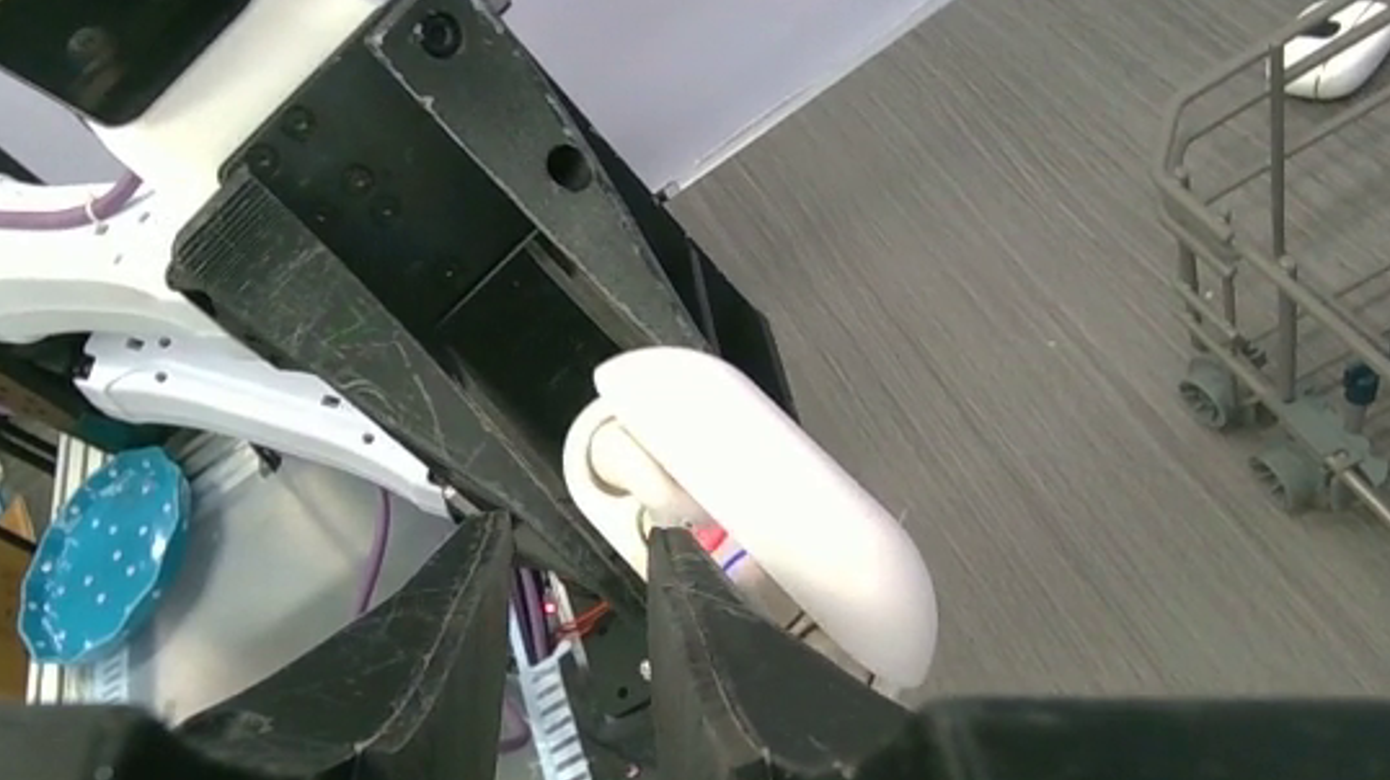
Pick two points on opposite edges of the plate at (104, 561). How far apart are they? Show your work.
Actual size ≈ 19.2 cm
Opposite edges: (51, 663), (162, 452)
Size in the image = sqrt((162 - 51)^2 + (663 - 452)^2) = 238 px
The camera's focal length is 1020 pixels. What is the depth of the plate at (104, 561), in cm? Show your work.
Distance = focal length * actual size / size in the image = 1020 * 19.2 / 238 = 82.3 cm
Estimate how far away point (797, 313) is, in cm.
60.9
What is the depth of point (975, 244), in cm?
56.4
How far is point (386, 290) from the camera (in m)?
0.20
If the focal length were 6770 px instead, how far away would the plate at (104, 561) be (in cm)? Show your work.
Distance = focal length * actual size / size in the image = 6770 * 19.2 / 238 = 546.2 cm
